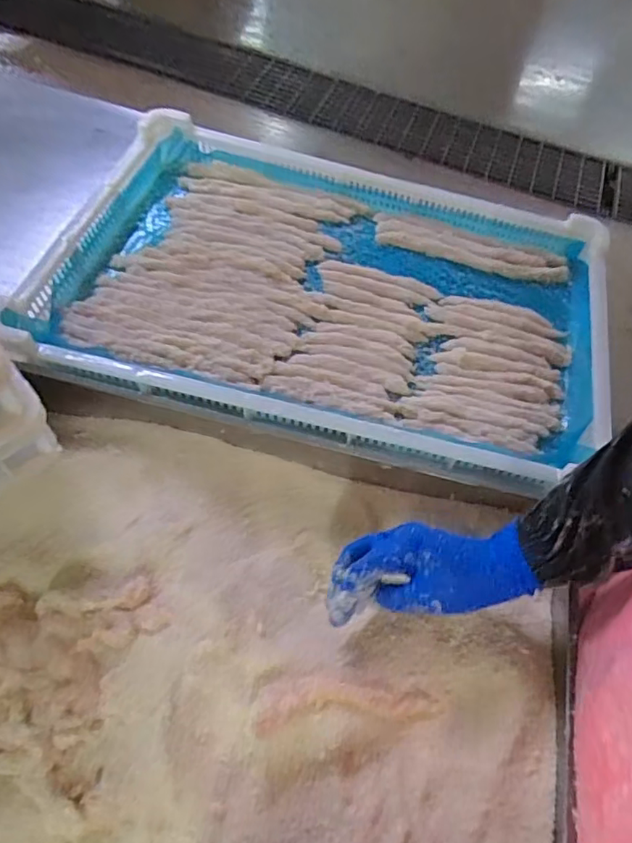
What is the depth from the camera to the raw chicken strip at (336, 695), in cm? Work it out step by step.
Opposite edges: (254, 717), (437, 700)
Physical size across the view ≈ 14.3 cm
Size in pixels = sqrt((437 - 254)^2 + (717 - 700)^2) = 184 px
Focal length ≈ 570 px
Distance from the camera = focal length * physical size / size in pixels = 570 * 14.3 / 184 = 44.3 cm
